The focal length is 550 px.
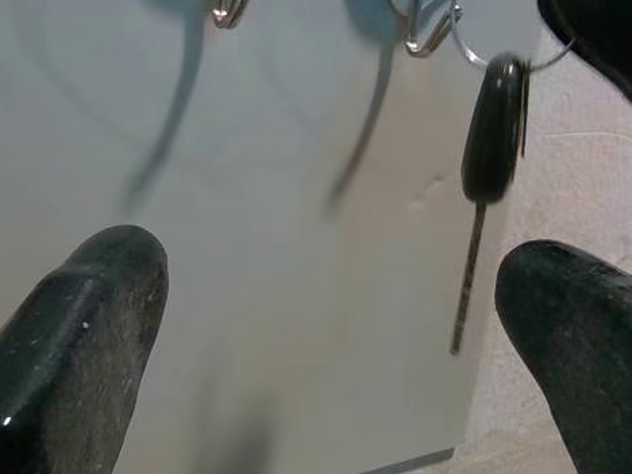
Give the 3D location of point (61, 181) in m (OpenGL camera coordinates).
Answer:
(-0.063, 0.014, -0.133)

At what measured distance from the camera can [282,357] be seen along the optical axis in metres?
0.180

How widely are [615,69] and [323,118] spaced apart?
7.8 centimetres

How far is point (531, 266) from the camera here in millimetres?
95

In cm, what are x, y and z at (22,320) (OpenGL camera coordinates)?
(-3.5, -1.0, -6.5)

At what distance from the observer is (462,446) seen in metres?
0.244

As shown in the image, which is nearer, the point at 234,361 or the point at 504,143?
the point at 504,143

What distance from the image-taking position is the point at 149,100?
0.451ft

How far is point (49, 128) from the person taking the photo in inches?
5.06

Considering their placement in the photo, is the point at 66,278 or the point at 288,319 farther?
the point at 288,319

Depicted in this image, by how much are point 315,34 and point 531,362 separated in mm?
104

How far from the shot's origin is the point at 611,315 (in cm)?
7.5

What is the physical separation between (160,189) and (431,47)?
0.314 feet

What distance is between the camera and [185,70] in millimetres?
139

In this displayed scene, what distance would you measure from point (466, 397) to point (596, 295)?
6.63 inches

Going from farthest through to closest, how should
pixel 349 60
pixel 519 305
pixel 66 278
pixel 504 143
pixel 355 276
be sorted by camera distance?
pixel 355 276, pixel 349 60, pixel 504 143, pixel 519 305, pixel 66 278

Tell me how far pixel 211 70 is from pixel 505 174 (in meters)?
0.079

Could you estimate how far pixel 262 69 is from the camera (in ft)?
0.488

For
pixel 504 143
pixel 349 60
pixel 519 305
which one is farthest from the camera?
pixel 349 60

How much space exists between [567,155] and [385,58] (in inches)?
4.23

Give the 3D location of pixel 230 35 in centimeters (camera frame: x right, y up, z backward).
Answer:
(-2.3, 5.3, -14.2)

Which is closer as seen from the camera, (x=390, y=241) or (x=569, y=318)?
(x=569, y=318)

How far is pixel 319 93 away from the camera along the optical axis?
0.522 feet
